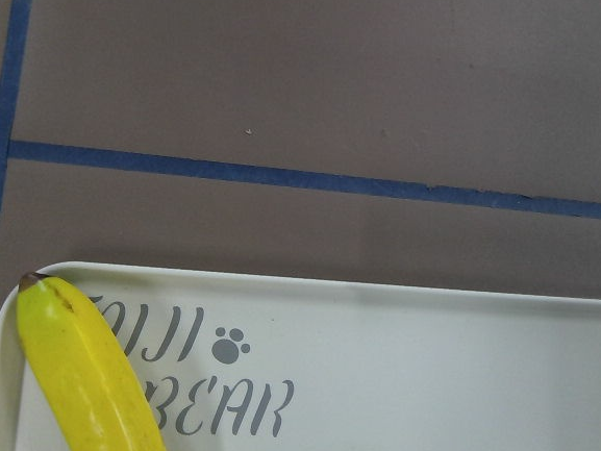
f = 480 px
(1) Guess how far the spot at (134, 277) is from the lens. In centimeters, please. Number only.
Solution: 24.9
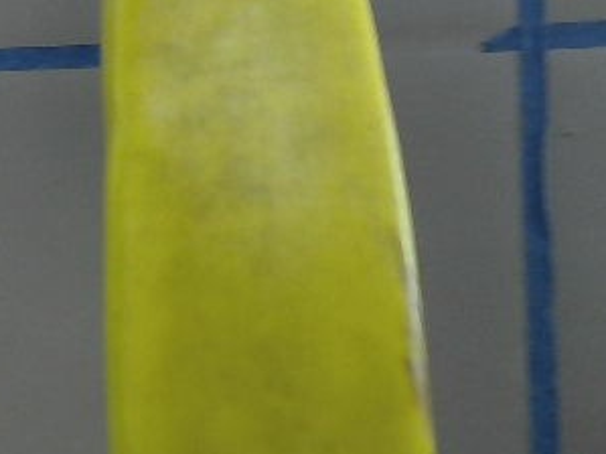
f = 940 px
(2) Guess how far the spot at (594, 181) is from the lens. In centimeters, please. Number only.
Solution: 35.7
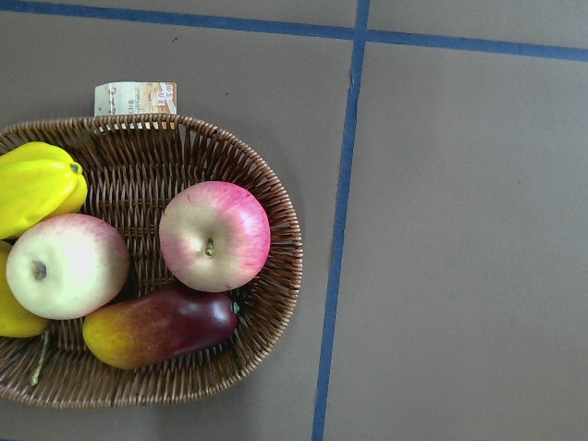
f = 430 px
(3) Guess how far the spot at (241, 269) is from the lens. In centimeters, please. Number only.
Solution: 30.1
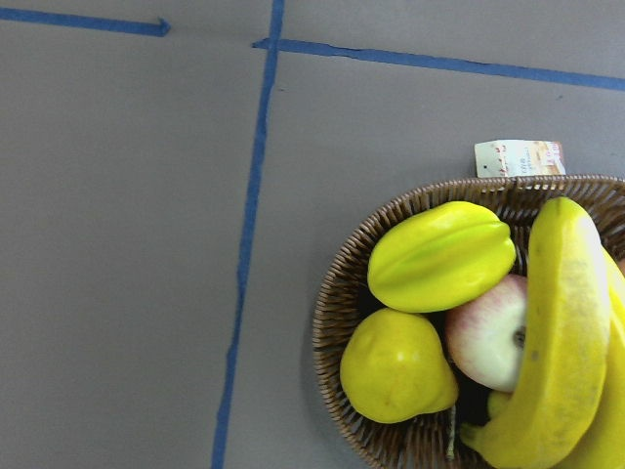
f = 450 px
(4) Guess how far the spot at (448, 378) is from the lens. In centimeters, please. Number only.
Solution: 28.5
